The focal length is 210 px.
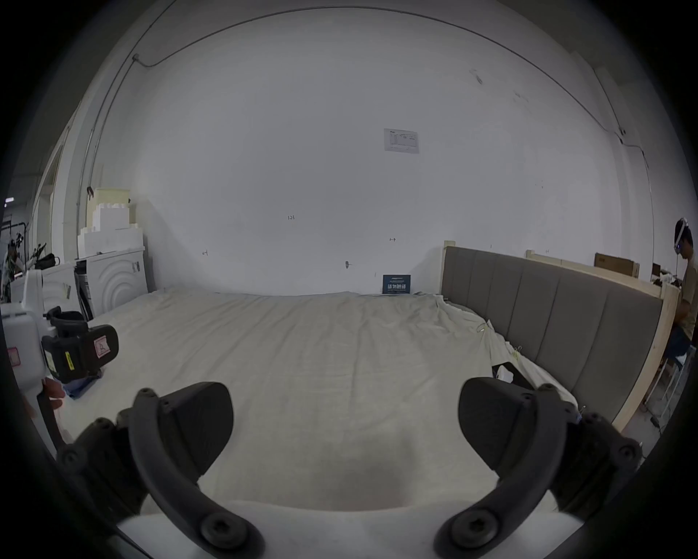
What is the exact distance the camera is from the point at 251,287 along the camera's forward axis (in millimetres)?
1238

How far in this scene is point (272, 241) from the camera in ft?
3.892

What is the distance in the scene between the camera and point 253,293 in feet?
4.093

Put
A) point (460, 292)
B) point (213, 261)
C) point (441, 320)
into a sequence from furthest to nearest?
point (213, 261), point (460, 292), point (441, 320)

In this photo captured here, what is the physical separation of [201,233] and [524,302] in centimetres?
173.7

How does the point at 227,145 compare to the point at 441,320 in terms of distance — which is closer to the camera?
the point at 441,320

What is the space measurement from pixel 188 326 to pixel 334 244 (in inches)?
34.46

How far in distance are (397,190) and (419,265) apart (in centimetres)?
47.7

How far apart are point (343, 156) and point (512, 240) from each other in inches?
51.93

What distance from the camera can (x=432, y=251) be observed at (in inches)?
47.75

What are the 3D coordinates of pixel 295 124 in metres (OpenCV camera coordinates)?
(-0.340, -0.970, 1.029)

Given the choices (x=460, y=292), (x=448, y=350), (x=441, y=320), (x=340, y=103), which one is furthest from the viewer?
(x=340, y=103)

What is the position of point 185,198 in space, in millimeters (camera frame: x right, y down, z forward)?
(-1174, -582, 1099)

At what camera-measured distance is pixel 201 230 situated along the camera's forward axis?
1.155 meters

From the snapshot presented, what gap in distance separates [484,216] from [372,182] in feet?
2.604

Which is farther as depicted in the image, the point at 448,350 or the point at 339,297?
the point at 339,297

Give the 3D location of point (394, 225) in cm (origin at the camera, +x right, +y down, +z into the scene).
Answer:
(26.8, -32.5, 118.0)

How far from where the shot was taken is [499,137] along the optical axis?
3.367 ft

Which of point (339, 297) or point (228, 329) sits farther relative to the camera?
point (339, 297)

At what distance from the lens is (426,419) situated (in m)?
0.341

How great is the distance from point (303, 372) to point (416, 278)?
0.955m

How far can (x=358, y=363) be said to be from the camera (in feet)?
1.769

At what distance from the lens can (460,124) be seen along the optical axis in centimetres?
102.1
